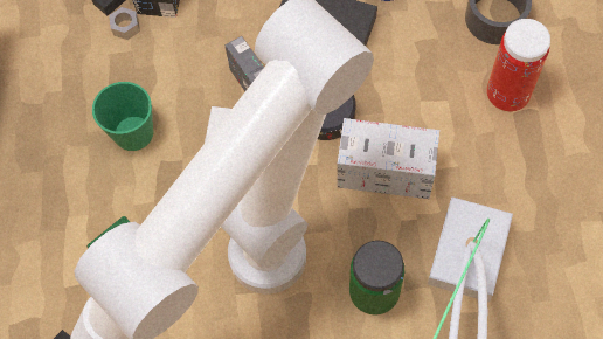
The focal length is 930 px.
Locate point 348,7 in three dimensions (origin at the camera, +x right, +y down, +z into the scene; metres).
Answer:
(0.070, -0.237, 1.366)

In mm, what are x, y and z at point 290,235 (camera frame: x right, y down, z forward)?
(-13, 78, 1093)

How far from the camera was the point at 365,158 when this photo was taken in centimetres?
120.8

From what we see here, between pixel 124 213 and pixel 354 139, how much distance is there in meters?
0.330

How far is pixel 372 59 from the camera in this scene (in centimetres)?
88.4

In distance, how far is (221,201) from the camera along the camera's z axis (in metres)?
0.859

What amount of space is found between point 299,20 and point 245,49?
43.9cm

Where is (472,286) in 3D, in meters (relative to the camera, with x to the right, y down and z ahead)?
(0.221, 0.152, 1.181)

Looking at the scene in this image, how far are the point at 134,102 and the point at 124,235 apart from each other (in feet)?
1.548

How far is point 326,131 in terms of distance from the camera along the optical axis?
1283mm

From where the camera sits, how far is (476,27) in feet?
4.438

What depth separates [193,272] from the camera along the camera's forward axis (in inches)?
48.80

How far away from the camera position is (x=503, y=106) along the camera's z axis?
4.288ft

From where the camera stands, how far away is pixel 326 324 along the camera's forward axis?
120.4 cm

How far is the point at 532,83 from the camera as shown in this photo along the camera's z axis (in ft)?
4.101
